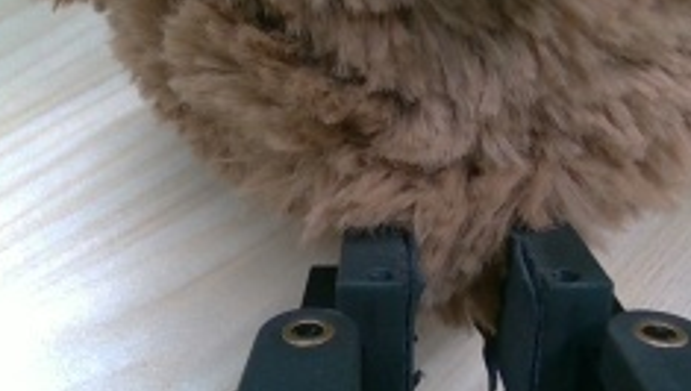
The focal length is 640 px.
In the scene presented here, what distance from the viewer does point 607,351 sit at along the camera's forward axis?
7.1 centimetres

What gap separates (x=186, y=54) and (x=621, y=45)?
5.6 centimetres

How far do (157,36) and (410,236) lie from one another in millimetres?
44

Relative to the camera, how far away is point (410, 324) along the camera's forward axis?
0.081 m

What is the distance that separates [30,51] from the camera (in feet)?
0.623

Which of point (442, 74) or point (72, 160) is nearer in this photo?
point (442, 74)

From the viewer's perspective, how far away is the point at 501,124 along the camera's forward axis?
0.084m

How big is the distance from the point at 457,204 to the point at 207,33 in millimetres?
40

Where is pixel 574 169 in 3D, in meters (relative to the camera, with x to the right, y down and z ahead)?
(0.032, -0.004, 0.087)

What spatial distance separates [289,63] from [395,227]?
0.027 meters

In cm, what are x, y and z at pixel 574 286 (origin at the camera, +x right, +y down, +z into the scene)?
(2.8, 1.1, 7.5)

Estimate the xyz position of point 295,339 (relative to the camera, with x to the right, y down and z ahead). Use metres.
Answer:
(-0.005, 0.016, 0.071)

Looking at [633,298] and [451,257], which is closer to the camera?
[451,257]

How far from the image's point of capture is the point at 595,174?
0.088 meters

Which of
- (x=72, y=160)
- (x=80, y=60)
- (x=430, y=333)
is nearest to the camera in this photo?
(x=430, y=333)

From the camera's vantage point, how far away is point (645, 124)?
0.086 meters

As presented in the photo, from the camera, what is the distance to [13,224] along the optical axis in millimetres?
155

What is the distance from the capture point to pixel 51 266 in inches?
5.84

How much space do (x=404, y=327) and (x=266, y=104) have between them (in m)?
0.034

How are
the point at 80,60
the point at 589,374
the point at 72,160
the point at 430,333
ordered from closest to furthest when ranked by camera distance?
the point at 589,374 < the point at 430,333 < the point at 72,160 < the point at 80,60

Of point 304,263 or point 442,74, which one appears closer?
point 442,74

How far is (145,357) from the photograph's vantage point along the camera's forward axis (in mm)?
137
